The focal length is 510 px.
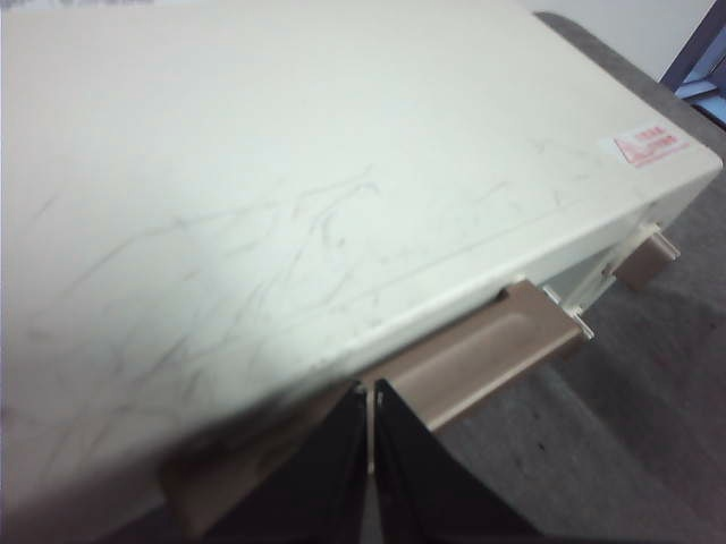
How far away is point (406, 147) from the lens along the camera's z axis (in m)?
0.197

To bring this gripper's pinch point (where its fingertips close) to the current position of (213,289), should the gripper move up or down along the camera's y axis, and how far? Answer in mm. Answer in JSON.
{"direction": "up", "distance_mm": 22}

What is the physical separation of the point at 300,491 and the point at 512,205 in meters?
0.144

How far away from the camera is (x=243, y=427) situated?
13.1 cm

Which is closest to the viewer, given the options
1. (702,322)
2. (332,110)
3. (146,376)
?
(146,376)

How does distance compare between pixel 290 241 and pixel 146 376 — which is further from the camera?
pixel 290 241

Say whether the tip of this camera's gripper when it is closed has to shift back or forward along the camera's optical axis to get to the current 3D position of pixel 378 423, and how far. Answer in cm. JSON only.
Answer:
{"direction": "back", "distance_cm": 3.5}

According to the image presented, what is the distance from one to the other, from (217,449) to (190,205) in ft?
0.233

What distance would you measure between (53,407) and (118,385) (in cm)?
1.3

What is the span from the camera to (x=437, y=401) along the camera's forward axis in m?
0.151

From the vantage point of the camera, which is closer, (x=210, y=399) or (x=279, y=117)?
(x=210, y=399)

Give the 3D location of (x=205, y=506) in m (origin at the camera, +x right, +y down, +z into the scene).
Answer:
(-0.038, 0.054, 0.119)

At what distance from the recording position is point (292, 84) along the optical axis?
20.5cm

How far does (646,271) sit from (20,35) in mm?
301

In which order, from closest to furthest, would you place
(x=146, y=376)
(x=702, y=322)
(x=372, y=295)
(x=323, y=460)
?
(x=323, y=460) < (x=146, y=376) < (x=372, y=295) < (x=702, y=322)

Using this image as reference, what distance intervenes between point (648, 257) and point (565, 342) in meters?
0.127

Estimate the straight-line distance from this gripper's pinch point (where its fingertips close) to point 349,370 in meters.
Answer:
0.016

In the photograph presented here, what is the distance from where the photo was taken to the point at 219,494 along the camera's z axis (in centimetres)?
12.2

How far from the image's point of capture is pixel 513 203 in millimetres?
193

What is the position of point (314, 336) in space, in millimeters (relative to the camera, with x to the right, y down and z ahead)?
(-15, 17, 138)

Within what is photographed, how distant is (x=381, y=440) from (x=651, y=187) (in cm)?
18.7

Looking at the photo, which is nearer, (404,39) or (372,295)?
(372,295)

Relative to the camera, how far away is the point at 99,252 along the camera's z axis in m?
0.138

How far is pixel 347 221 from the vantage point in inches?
6.54

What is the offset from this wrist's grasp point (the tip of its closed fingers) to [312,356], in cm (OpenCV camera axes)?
(-1.5, -0.5, 0.2)

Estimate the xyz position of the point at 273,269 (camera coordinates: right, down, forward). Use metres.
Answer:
(-0.028, -0.001, 0.148)

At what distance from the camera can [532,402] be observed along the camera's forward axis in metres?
0.385
